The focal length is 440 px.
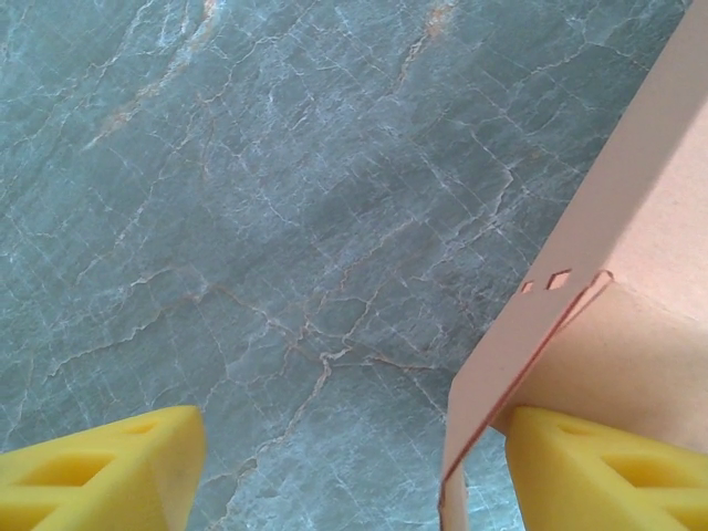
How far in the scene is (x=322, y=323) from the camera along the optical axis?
185 mm

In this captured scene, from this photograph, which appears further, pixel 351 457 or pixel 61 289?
pixel 61 289

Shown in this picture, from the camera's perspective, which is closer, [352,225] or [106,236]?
[352,225]

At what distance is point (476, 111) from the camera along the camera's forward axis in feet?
0.578

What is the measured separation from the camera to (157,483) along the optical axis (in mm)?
75

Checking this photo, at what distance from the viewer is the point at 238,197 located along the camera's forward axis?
20.0cm

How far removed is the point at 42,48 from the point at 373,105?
19.4 cm

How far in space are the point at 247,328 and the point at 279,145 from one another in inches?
3.28

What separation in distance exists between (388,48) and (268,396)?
16.0 centimetres

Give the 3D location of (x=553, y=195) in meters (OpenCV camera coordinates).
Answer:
(0.079, -0.027, 0.166)

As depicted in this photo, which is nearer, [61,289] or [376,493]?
[376,493]

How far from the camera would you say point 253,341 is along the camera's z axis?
0.192 metres

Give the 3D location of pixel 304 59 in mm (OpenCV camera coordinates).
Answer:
(-20, -95, 198)

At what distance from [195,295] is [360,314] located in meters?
0.079

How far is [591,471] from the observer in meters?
0.064

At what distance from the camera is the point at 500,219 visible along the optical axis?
0.170 m

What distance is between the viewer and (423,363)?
6.82 inches
